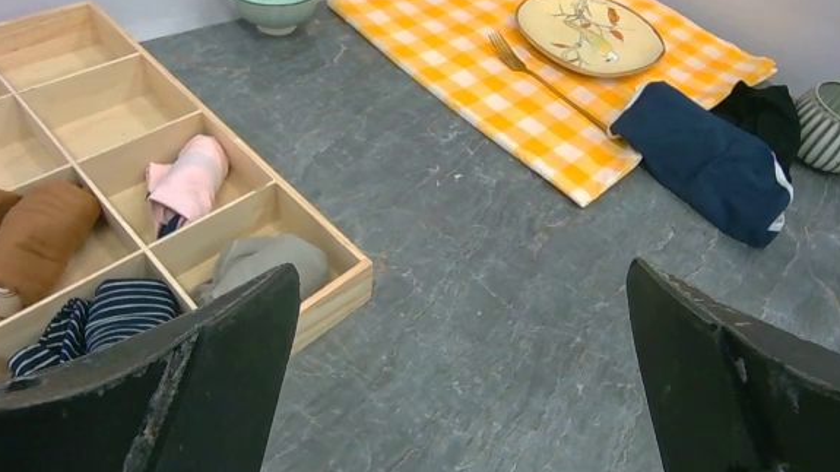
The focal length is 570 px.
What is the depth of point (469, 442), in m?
0.396
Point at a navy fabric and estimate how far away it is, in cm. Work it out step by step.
Position in the image: (715, 165)
Opposite edges: (634, 103), (779, 214)
Apparent span = √((779 - 634)² + (214 - 103)²) = 183 px
Physical span ≈ 18.6 cm
Distance from the camera = focal length · physical span / apparent span = 570 · 18.6 / 183 = 57.9 cm
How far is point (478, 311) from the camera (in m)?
0.466
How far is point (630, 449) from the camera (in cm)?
41.0
